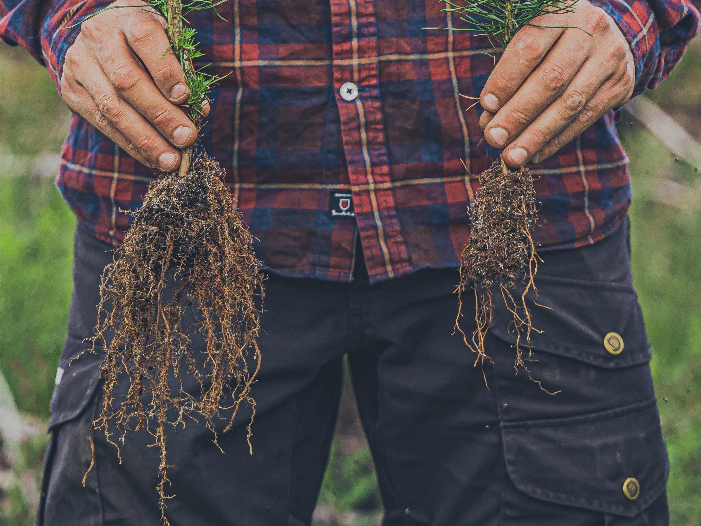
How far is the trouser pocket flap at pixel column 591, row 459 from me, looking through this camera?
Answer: The depth is 75.0 cm.
